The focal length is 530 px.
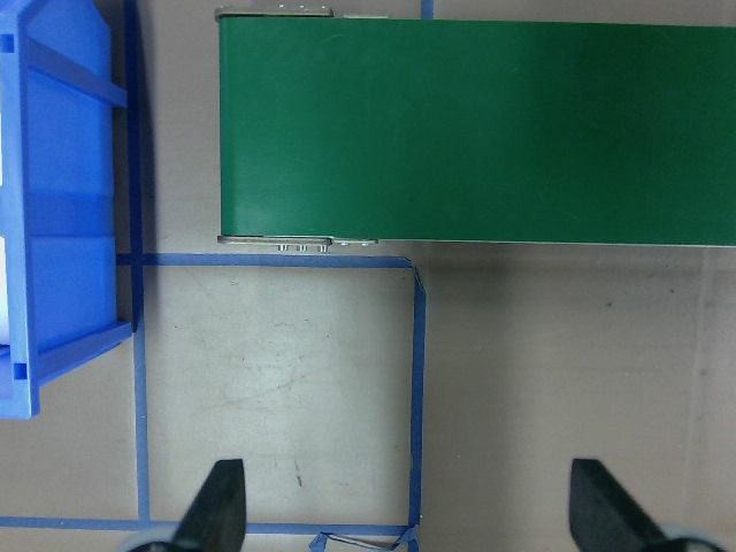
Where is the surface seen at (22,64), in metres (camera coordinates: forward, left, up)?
(0.303, 0.199, 0.122)

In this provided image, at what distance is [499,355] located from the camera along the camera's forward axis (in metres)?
0.457

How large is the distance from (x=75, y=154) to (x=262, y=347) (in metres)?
0.204

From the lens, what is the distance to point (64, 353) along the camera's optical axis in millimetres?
360

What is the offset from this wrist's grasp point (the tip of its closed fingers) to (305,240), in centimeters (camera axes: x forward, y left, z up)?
(21.6, 5.9, 8.4)

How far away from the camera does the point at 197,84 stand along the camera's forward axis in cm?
43.4

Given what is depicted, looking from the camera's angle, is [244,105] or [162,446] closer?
[244,105]

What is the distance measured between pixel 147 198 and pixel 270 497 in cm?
27.9

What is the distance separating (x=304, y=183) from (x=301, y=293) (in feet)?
0.368

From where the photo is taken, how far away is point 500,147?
1.221 ft

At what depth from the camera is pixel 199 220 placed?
0.446 metres

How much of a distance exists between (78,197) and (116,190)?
0.192 feet

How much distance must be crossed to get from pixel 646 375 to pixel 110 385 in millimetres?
462

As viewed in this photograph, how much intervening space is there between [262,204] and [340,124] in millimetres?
78

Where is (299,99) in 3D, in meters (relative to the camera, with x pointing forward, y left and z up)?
(0.369, 0.049, 0.124)

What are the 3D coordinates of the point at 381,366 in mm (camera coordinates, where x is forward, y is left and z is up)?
(458, -9, -76)

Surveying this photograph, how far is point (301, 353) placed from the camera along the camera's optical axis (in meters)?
0.458

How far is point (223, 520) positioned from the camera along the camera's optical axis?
0.123m

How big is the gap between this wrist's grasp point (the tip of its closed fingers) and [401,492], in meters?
0.337

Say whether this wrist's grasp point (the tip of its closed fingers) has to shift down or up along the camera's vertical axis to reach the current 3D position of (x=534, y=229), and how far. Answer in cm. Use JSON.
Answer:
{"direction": "up", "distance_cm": 9.2}

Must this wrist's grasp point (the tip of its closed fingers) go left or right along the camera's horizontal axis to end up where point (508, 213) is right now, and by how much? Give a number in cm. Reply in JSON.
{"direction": "right", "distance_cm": 8.4}

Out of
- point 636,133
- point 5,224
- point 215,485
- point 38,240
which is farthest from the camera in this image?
point 636,133

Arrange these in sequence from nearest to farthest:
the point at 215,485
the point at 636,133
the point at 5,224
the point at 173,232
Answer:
the point at 215,485, the point at 5,224, the point at 636,133, the point at 173,232

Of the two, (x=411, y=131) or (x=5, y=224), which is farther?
(x=411, y=131)

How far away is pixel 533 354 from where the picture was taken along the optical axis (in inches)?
17.96

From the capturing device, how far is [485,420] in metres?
0.463

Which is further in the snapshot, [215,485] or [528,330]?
[528,330]
